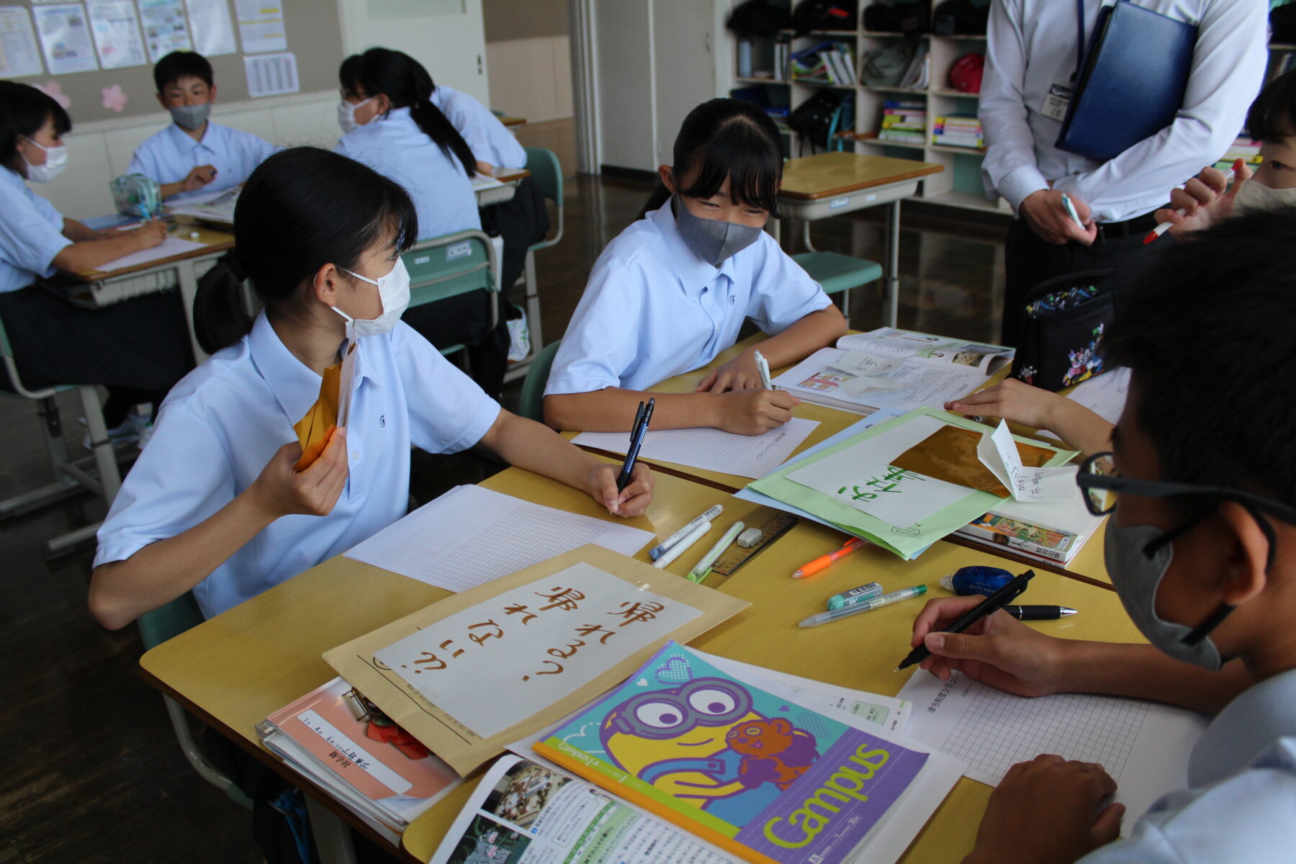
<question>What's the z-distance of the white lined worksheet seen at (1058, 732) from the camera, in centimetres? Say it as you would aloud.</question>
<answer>Ninety-seven centimetres.</answer>
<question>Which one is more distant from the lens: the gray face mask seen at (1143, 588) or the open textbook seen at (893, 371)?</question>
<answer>The open textbook.</answer>
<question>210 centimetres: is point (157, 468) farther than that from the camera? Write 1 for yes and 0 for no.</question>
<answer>0</answer>
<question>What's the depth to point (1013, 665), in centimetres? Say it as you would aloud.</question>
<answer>One hundred centimetres.</answer>
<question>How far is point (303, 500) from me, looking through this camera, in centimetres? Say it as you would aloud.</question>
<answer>One hundred sixteen centimetres.</answer>
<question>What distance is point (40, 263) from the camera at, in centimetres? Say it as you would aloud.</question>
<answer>Two hundred forty-six centimetres.</answer>
